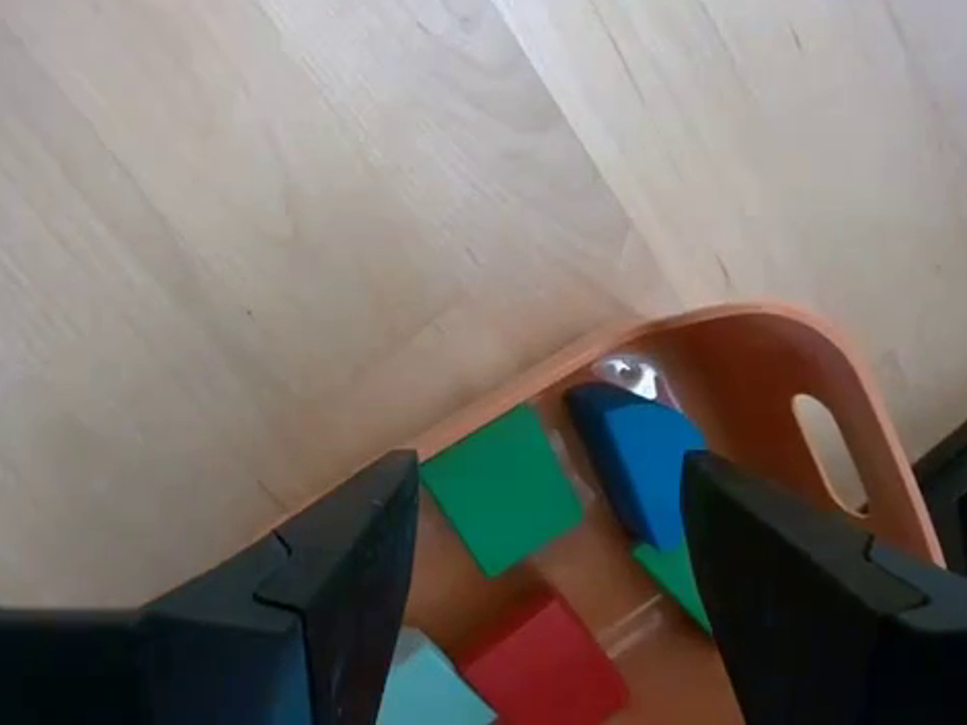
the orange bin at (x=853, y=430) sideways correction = 2.6 inches right
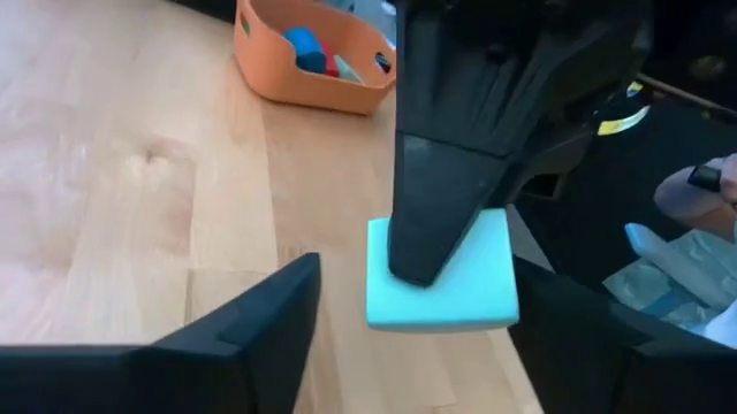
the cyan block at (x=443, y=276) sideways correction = 0.3 inches right
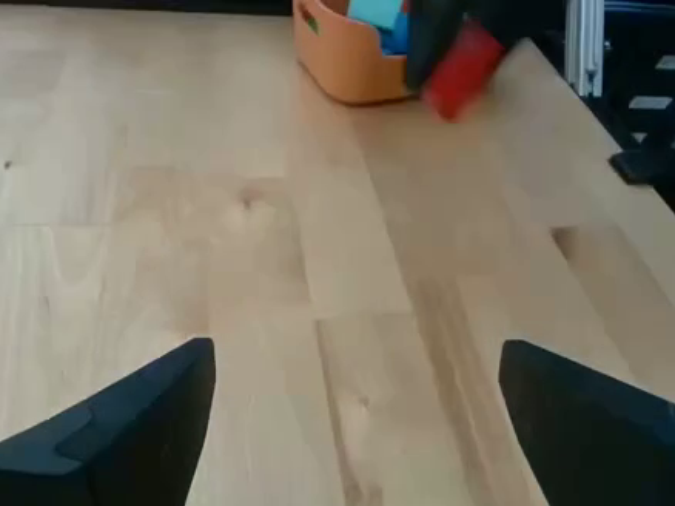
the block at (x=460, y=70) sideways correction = 2.1 inches right
